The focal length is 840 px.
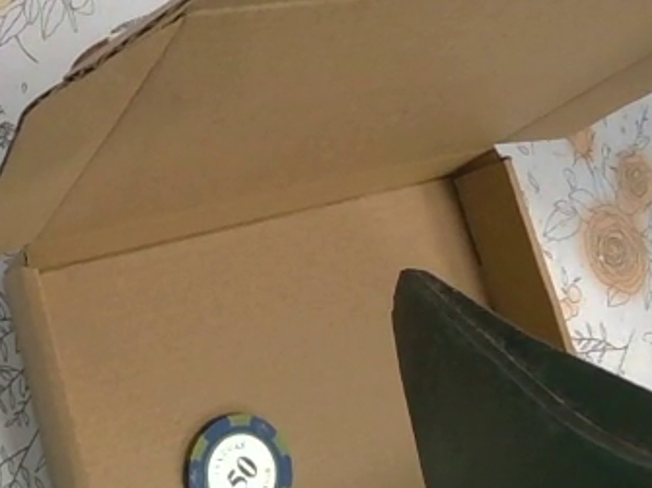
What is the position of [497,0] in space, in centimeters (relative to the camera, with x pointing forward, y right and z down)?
(17.5, 3.5, -5.0)

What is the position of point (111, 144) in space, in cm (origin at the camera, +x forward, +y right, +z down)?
(17.5, -4.6, -2.1)

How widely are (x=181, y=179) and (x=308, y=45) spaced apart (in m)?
0.076

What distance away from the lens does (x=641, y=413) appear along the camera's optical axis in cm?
9.0

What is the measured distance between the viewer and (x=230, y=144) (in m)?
0.208

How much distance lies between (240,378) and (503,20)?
16.5cm

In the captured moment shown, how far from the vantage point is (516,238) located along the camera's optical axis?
0.354m

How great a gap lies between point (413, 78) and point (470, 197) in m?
0.162

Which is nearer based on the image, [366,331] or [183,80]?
[183,80]

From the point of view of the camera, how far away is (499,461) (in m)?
0.104

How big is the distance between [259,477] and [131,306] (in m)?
0.075

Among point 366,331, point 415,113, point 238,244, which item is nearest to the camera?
point 415,113

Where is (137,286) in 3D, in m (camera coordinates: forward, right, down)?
(0.287, -0.066, 0.015)

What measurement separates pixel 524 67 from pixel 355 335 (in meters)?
0.135

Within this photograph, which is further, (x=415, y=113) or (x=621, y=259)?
(x=621, y=259)

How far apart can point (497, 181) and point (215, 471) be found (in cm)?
16.2

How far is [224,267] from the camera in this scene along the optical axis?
0.306m

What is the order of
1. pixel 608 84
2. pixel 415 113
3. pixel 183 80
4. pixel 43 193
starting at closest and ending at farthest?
pixel 183 80
pixel 43 193
pixel 415 113
pixel 608 84

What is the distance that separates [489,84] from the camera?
0.240 m

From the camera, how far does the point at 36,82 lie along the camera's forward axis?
281mm

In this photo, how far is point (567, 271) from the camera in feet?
1.312

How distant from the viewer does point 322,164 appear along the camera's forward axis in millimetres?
265

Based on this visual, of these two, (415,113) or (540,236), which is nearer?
(415,113)
